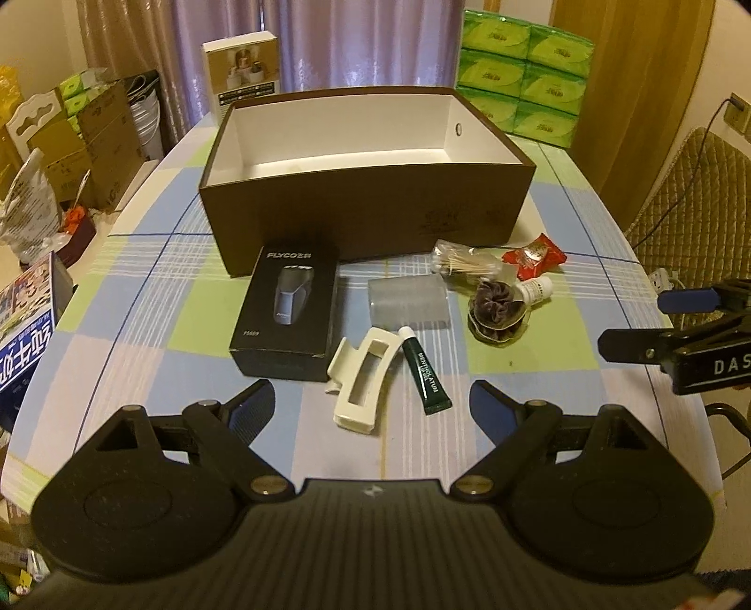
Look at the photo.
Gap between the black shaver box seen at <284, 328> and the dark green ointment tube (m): 0.06 m
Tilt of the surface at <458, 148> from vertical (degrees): 0°
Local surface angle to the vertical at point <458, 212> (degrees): 2°
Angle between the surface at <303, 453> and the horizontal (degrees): 0°
